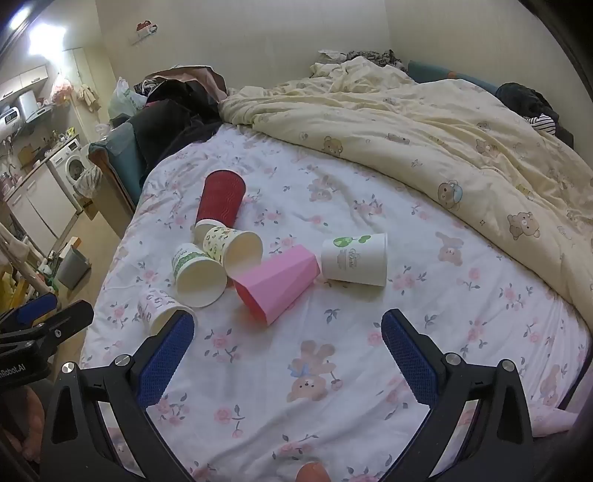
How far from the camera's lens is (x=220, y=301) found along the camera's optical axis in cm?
30.7

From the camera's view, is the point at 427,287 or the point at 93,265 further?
the point at 93,265

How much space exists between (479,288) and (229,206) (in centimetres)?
42.1

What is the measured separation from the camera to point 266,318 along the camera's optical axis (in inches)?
9.69

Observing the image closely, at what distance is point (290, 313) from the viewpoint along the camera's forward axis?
0.281m

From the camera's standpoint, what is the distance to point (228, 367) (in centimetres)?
24.3

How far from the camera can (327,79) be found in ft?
3.224

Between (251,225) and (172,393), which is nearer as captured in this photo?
(172,393)

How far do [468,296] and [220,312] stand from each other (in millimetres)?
341

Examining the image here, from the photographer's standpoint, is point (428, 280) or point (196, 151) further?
point (196, 151)

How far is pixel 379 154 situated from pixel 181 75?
1.270 m

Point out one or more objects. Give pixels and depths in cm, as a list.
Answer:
- bed (333, 426): 16.7 cm
- pink faceted cup (276, 284): 25.5 cm
- heaped cream duvet (426, 141): 41.1 cm
- green logo (343, 241): 27.9 cm

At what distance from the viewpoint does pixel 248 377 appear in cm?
23.1

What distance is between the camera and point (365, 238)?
0.267 m

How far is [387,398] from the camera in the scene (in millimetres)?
178

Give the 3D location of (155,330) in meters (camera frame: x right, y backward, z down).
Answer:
(-0.154, -0.223, 0.098)

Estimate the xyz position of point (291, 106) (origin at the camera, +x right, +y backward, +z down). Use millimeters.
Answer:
(12, -624, -441)

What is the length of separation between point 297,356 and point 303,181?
0.360 meters
